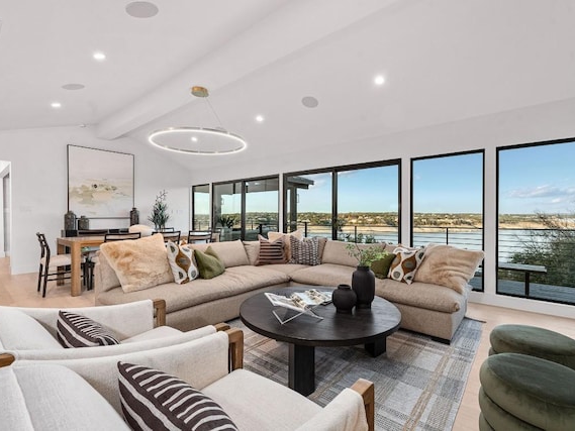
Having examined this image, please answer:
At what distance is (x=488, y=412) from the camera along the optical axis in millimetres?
1458

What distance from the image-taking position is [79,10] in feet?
8.50

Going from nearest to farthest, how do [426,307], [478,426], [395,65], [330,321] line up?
[478,426] → [330,321] → [426,307] → [395,65]

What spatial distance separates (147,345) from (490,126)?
482 centimetres

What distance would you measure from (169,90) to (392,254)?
4077mm

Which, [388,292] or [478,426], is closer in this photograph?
[478,426]

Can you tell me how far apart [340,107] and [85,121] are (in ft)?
17.8

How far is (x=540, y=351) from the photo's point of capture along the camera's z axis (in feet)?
5.58

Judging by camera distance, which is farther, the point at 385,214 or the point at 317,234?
the point at 317,234

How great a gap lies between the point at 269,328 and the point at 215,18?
9.86 feet

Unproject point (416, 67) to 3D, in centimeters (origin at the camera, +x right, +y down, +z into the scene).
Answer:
(155, -178, 361)

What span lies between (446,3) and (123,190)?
25.0 feet

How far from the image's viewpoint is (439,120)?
178 inches

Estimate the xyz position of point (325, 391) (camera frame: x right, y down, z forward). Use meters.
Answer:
(0.27, 1.23, 2.12)

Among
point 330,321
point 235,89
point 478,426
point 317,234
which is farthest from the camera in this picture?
point 317,234

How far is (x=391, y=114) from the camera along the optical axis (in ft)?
15.3

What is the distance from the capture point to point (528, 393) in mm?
1298

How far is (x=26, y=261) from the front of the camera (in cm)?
636

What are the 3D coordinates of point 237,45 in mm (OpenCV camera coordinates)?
(-584, -2007, 3602)

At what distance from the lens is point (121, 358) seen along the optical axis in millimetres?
1081

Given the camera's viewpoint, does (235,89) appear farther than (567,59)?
Yes

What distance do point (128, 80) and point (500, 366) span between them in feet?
16.9

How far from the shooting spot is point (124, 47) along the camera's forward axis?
3.37 meters
